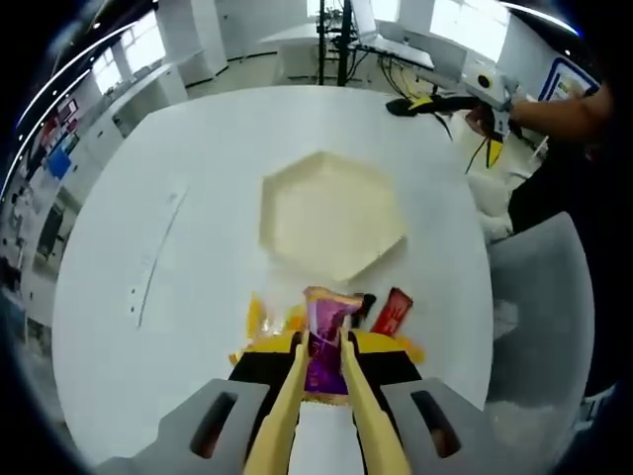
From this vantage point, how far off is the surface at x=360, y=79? About 203.5 centimetres
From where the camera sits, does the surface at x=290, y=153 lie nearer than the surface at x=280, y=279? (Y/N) N
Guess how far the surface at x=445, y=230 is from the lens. About 30.4 centimetres
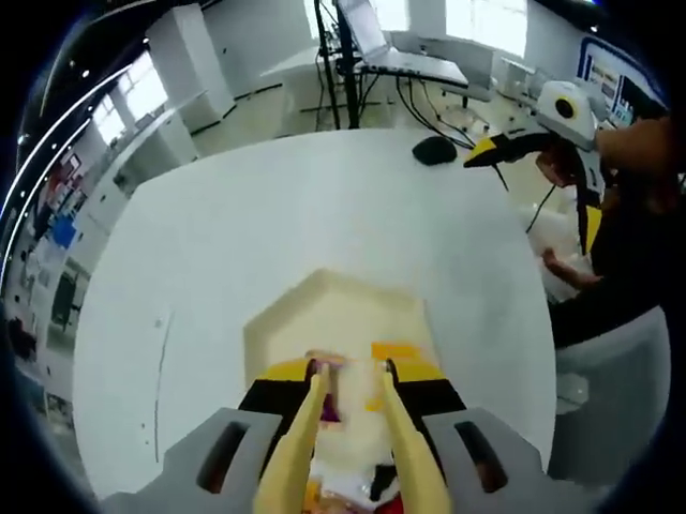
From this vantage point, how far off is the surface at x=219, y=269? About 31.4 centimetres
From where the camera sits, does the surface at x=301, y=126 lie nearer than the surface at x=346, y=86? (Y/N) N
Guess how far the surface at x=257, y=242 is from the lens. About 33.0 centimetres
